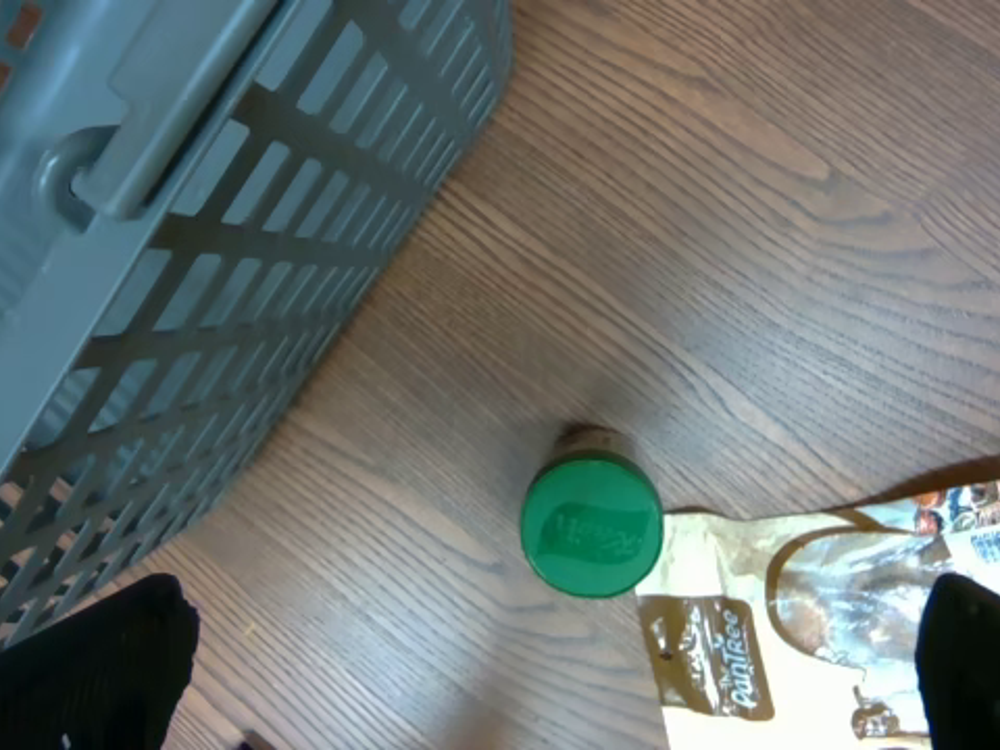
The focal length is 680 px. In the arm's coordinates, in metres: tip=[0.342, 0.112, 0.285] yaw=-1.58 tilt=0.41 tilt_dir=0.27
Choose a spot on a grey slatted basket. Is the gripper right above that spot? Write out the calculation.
Grey slatted basket: at (153, 167)
Spot straight below the gripper: (582, 403)
Error right in the picture ≈ -0.080 m
Error up in the picture ≈ 0.072 m
Picture right, in the arm's axes = (cos(yaw), sin(yaw)) = (cos(-1.58), sin(-1.58)) = (-0.009, -1.000)
Picture up, in the arm's axes = (-sin(yaw), cos(yaw)) = (1.000, -0.009)
Move = error right × picture right + error up × picture up = -0.080 × (-0.009, -1.000) + 0.072 × (1.000, -0.009) = (0.073, 0.079) m
New position = tip + move = (0.342, 0.112) + (0.073, 0.079) = (0.415, 0.191) m
Length of the move = √(0.073² + 0.079²) = 0.108 m
Lined up (within 0.02 m)? 0.108 ≥ 0.02, so no
